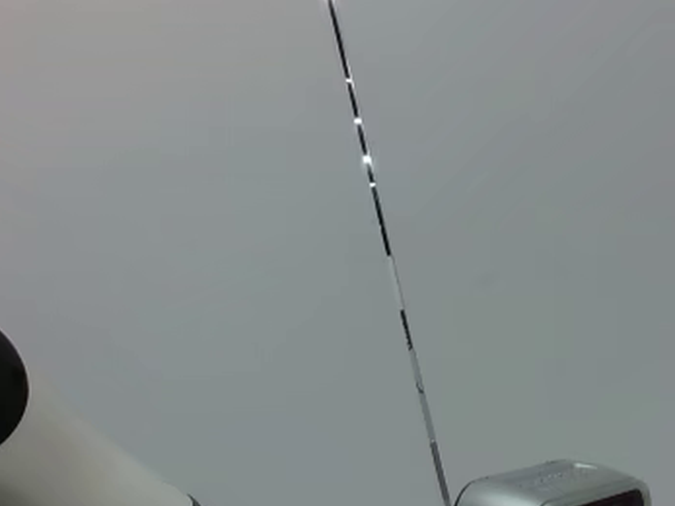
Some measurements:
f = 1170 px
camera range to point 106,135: 875mm.
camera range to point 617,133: 888mm.
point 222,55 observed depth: 884mm.
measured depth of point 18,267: 863mm.
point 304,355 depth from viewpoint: 865mm.
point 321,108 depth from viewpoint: 883mm.
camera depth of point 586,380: 873mm.
